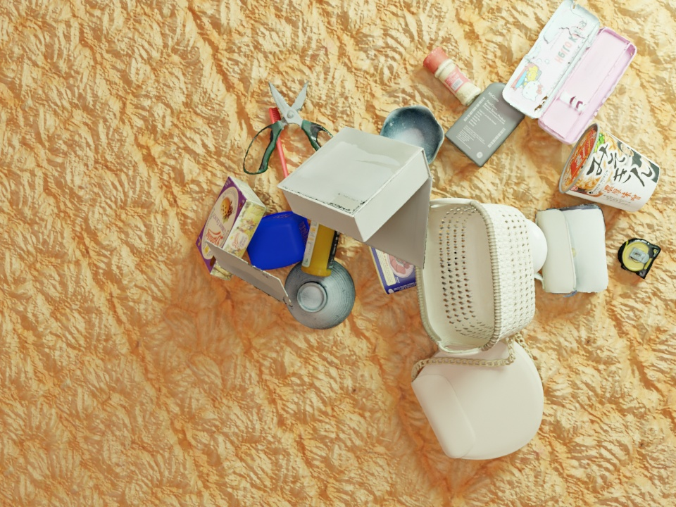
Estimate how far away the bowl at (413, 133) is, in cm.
111.9
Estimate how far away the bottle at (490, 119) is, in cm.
109.8
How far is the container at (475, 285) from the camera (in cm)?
104.6
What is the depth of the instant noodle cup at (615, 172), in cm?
105.2
